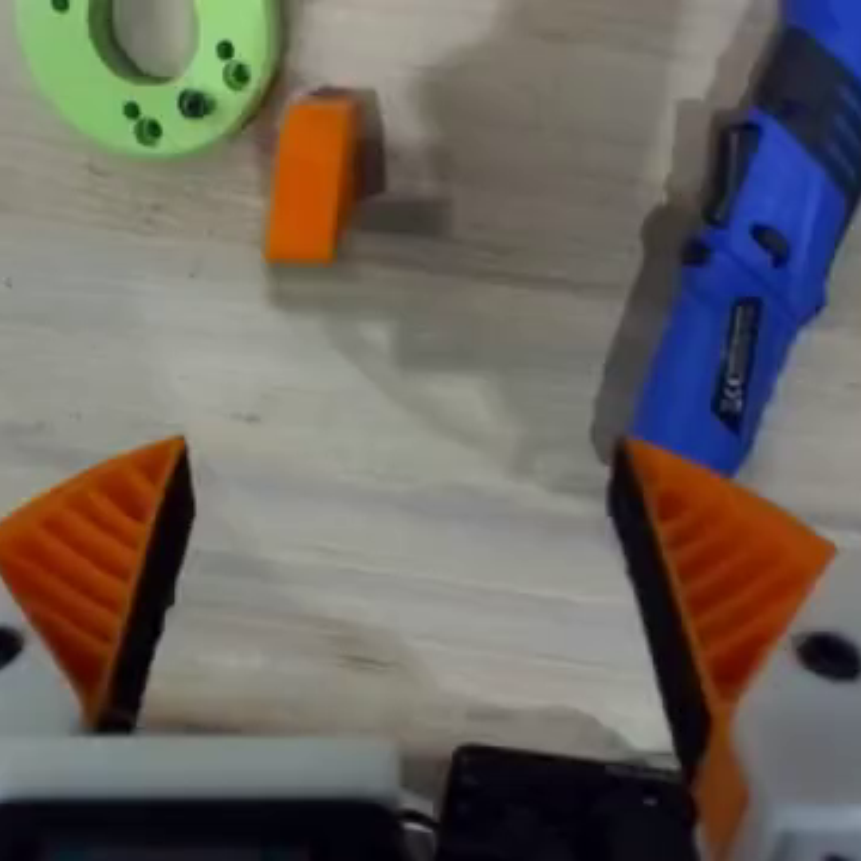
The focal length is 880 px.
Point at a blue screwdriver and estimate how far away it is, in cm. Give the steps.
Pixel: (785, 216)
Endpoints: (711, 197), (839, 244)
Apparent size = √((839 − 711)² + (244 − 197)²) = 136 px
Physical size ≈ 4.6 cm
Depth = focal length × physical size ÷ apparent size = 880 × 4.6 ÷ 136 = 29.8 cm
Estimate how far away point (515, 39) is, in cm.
31.0
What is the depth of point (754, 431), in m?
0.33
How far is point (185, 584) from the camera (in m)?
0.42
